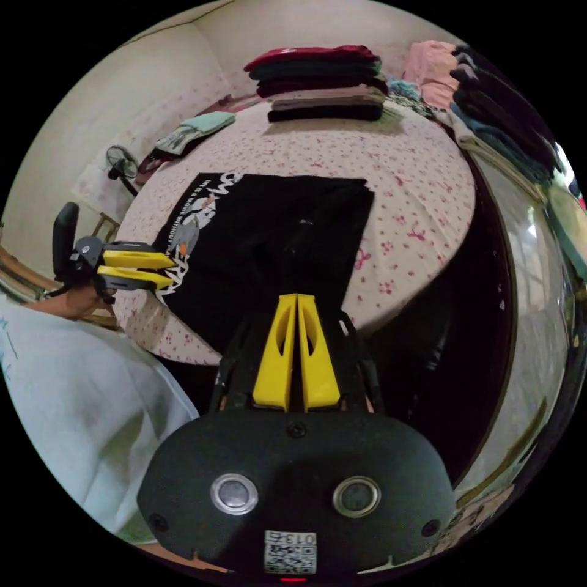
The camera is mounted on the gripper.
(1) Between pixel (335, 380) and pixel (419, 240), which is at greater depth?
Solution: pixel (419, 240)
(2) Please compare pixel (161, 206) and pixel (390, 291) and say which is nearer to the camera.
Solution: pixel (390, 291)
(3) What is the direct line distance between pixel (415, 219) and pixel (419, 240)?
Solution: about 36 millimeters
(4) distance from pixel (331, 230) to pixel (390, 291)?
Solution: about 98 millimeters
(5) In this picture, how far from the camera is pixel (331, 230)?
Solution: about 190 millimeters
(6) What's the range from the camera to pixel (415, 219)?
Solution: about 179 millimeters
